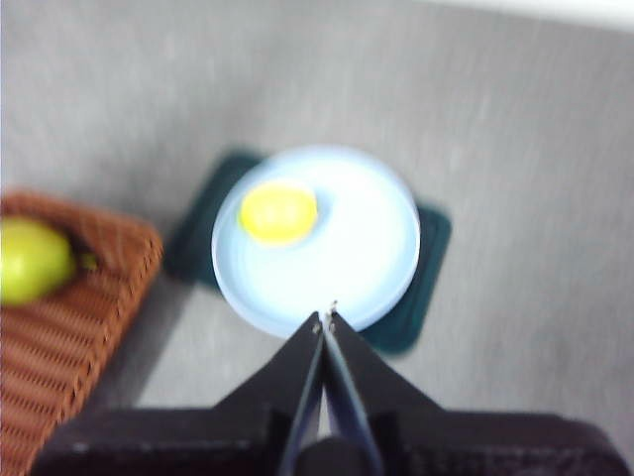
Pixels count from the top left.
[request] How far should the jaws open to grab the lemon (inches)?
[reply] ~2.8 in
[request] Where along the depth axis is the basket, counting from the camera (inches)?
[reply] ~16.5 in
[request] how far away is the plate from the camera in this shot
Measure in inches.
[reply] ~17.2 in
